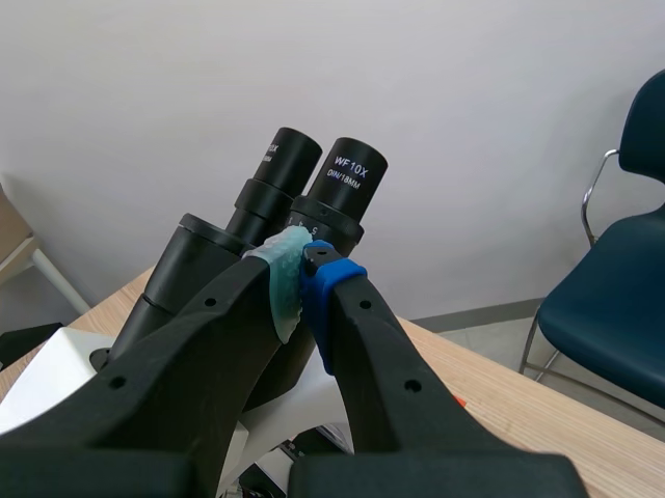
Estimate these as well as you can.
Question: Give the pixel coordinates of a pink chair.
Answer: Can't see any pink chair.

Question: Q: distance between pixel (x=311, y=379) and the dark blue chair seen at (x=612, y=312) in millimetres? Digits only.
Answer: 834

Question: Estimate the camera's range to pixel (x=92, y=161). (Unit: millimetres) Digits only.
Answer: 1053

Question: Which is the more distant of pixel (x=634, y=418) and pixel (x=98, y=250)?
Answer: pixel (x=98, y=250)

